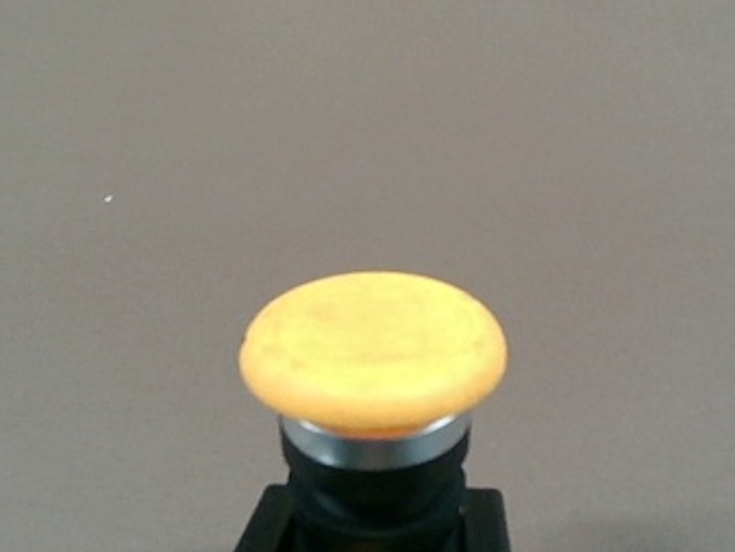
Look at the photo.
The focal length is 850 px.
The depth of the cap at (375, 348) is 12 cm.
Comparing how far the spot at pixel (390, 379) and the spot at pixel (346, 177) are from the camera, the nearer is the spot at pixel (390, 379).
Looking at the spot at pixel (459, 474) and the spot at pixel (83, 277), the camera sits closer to the spot at pixel (459, 474).
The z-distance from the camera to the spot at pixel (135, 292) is 25 cm.
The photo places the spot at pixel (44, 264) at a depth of 26 cm.
